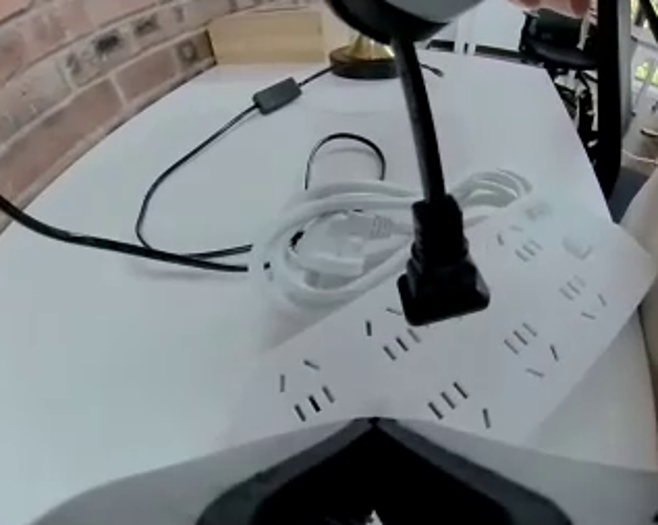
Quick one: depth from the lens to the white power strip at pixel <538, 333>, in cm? Somewhere near 11.6 centimeters.
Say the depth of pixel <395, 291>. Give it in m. I'd estimate 0.141 meters.
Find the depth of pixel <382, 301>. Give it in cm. 13.9 centimeters or so.
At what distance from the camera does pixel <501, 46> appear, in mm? Pixel <501, 46> sits about 2503 millimeters away.
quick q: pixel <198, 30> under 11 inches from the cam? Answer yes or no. no
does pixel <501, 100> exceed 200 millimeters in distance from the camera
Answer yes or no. yes
